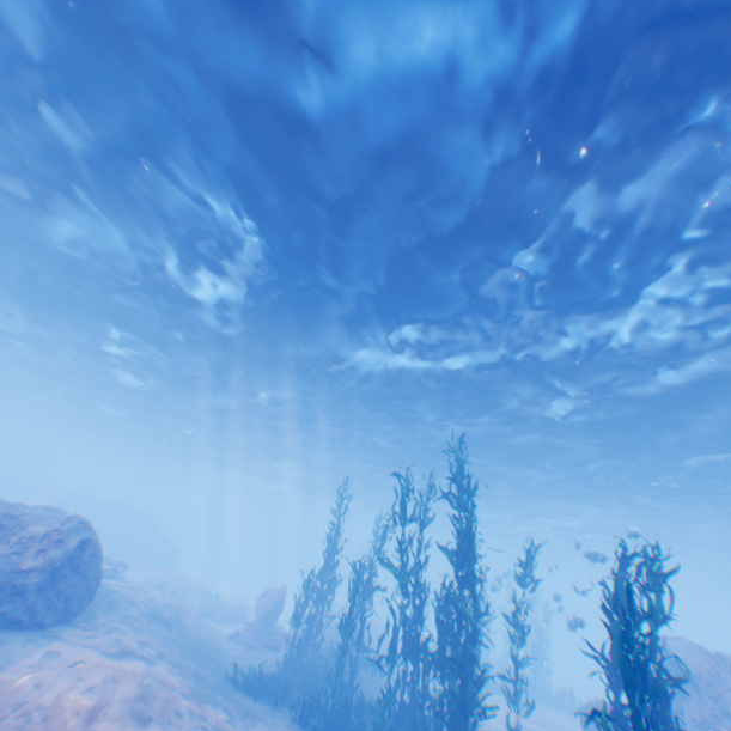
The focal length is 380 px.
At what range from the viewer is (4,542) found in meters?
10.5

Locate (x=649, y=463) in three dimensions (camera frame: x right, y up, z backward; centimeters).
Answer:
(1539, -534, -2078)

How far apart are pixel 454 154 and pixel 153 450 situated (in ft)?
158

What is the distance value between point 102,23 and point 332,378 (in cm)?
1491

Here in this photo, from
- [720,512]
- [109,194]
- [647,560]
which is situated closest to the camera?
[647,560]

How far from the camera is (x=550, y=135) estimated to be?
8.45 meters

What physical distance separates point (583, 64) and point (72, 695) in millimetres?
15337

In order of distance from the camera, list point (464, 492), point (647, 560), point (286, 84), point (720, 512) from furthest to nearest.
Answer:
point (720, 512) → point (464, 492) → point (286, 84) → point (647, 560)

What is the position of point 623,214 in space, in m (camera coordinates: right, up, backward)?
(6.40, 3.73, -9.57)

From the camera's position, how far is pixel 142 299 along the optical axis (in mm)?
17621

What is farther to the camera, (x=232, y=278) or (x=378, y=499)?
(x=378, y=499)

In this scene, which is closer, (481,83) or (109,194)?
(481,83)

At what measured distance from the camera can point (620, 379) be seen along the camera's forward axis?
15.2m

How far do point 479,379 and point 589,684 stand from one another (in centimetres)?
5340

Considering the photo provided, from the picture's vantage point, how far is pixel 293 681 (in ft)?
45.2

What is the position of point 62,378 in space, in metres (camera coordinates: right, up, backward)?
(-23.75, -1.05, -29.90)

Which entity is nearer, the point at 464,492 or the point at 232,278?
the point at 464,492

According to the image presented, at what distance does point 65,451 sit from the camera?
6125cm

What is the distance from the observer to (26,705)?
679cm

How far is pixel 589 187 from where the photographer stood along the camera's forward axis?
919cm

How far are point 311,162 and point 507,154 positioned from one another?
4888 millimetres

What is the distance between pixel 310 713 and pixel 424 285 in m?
13.2

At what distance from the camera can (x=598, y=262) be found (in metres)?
10.9
